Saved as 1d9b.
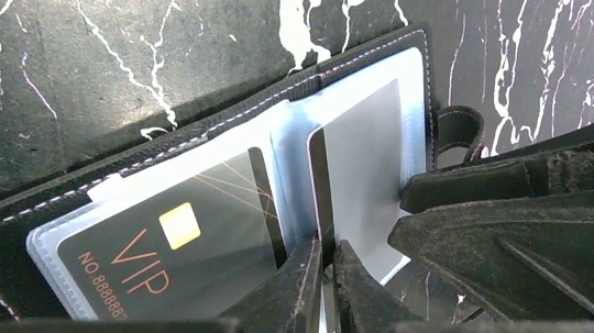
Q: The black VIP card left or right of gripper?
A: left
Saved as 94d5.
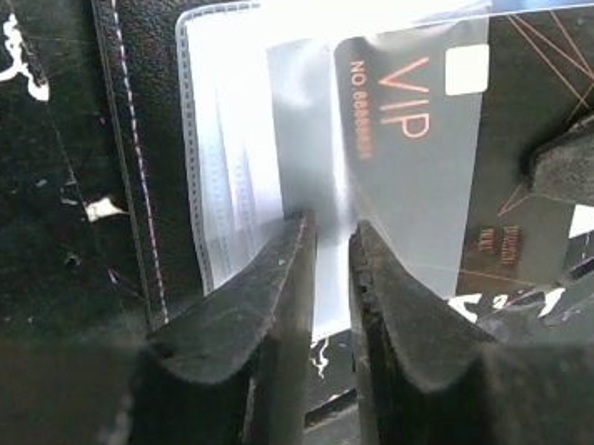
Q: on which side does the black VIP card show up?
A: right
